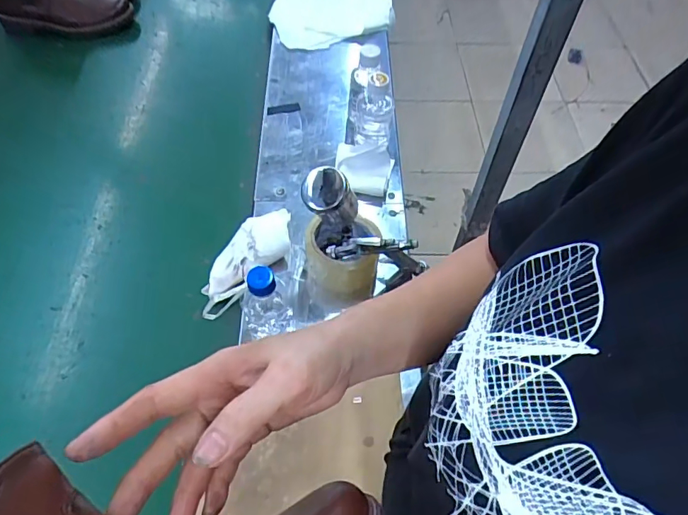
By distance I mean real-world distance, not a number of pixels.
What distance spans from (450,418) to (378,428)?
32.1cm

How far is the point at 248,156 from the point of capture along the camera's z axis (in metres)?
0.885

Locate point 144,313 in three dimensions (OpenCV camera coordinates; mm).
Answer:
(-282, 79, 690)

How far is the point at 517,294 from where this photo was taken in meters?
0.266

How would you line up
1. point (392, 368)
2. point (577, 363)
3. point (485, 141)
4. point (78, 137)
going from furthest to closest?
point (485, 141), point (78, 137), point (392, 368), point (577, 363)

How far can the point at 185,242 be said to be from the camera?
0.794 metres

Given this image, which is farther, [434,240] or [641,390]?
[434,240]

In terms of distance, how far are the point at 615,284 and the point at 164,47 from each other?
3.843ft

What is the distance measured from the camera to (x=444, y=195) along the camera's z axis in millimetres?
1753

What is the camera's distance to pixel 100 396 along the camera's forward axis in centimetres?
61.7

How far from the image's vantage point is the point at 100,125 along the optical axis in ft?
3.025

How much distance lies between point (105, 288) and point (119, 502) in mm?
506

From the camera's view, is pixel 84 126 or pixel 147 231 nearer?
pixel 147 231

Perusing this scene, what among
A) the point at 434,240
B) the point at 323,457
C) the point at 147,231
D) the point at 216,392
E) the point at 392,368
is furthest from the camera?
the point at 434,240

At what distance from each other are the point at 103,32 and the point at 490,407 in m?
1.248

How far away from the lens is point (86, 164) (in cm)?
86.7

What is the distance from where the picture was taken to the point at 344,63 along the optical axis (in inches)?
37.86

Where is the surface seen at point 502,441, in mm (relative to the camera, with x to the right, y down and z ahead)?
(75, 87, 230)

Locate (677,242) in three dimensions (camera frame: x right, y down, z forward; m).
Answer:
(0.141, -0.006, 0.207)

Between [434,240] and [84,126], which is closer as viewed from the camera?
[84,126]

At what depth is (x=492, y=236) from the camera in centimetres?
39.7

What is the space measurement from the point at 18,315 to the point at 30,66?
61.8 cm

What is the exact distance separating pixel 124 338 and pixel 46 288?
0.154m
